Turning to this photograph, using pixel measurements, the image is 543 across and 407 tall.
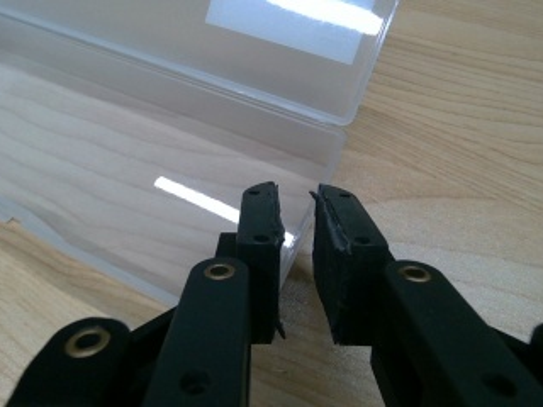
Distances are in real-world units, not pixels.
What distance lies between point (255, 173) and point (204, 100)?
0.116ft

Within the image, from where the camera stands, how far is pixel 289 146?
5.42 inches

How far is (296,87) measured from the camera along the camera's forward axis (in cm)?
12.6

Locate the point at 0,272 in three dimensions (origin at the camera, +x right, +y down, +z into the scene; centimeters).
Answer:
(-8.7, 2.2, 11.6)

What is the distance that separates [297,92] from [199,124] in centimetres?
4.3

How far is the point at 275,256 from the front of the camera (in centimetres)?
7.8

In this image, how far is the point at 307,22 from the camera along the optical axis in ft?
0.40

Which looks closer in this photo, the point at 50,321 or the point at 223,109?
the point at 50,321

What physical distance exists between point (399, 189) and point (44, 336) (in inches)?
4.86

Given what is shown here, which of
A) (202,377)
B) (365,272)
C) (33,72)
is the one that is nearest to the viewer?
(202,377)

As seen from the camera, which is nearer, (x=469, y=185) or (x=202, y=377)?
(x=202, y=377)

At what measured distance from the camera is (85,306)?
11.1cm

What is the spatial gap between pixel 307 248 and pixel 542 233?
82 millimetres

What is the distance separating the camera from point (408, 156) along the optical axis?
13.9 centimetres

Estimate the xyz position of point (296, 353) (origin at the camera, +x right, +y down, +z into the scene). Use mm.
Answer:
(7, 43, 106)

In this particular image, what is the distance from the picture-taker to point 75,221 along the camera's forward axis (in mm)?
125

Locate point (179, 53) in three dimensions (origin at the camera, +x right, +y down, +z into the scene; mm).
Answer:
(-34, -56, 135)

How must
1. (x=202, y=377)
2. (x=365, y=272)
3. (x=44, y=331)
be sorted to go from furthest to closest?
(x=44, y=331) > (x=365, y=272) > (x=202, y=377)

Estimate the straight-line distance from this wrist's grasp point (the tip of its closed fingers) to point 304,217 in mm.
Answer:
4

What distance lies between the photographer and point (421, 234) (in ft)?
0.41

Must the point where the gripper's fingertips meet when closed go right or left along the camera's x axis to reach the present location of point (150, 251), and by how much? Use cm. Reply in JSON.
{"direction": "left", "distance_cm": 4.7}

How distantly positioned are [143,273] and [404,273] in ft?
0.27

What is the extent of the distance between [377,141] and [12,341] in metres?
0.14

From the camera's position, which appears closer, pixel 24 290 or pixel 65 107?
pixel 24 290

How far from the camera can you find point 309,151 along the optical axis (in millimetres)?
135

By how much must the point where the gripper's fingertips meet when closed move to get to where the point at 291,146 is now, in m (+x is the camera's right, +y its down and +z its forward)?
(0.000, -0.028, 0.025)

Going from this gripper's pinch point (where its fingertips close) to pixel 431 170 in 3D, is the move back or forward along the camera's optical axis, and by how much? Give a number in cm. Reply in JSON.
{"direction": "forward", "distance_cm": 2.4}
